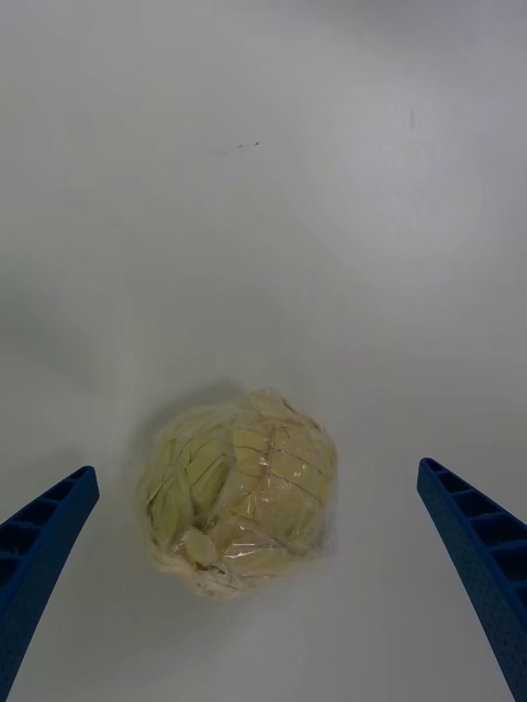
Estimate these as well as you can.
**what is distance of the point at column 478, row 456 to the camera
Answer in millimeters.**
206 mm

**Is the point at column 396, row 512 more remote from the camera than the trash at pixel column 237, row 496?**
yes

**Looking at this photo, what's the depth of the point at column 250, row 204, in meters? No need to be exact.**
0.20 m

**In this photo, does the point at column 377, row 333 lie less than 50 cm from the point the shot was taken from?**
yes

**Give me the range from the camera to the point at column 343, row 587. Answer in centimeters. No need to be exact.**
18 cm

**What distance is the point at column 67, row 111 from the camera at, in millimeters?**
188 mm

